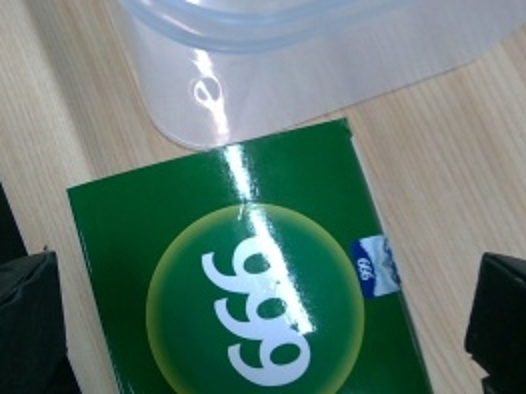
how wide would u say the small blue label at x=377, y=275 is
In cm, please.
Around 1.0 cm, I'd say.
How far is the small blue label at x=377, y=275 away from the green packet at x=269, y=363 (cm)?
About 3.6 cm, straight-line.
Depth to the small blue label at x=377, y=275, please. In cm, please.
Somewhere near 11.3 cm.
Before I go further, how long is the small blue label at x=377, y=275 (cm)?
Roughly 1.5 cm.
